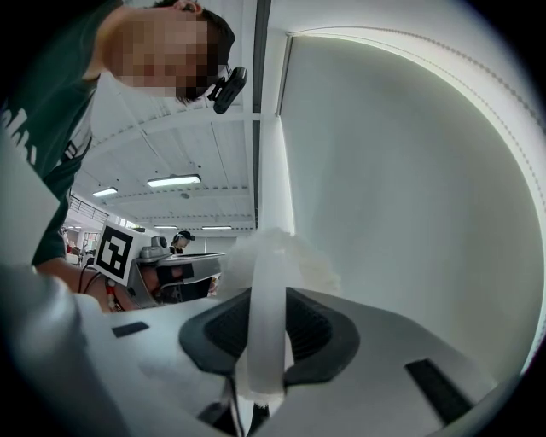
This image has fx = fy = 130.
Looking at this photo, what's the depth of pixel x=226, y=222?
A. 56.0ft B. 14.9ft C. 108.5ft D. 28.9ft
B
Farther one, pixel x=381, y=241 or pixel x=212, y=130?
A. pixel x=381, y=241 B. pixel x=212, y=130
B
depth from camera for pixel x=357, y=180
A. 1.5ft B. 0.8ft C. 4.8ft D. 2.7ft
B
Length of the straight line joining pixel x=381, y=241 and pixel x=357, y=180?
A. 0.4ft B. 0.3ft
A
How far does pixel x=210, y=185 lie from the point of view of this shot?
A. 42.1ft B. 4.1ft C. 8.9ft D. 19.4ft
C
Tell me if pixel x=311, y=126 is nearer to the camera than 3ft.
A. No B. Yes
B
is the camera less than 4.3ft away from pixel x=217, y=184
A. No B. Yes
A
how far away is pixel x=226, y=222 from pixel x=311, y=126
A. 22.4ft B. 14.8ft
B
